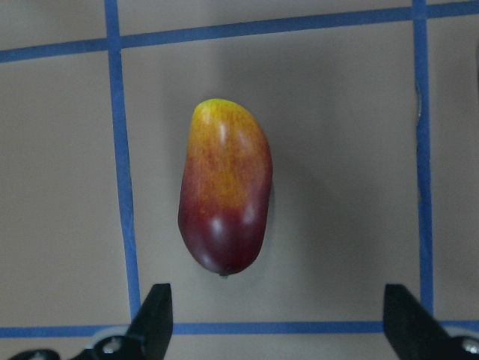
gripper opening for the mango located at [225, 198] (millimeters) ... 65
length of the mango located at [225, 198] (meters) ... 0.125
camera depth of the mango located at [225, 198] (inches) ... 9.6
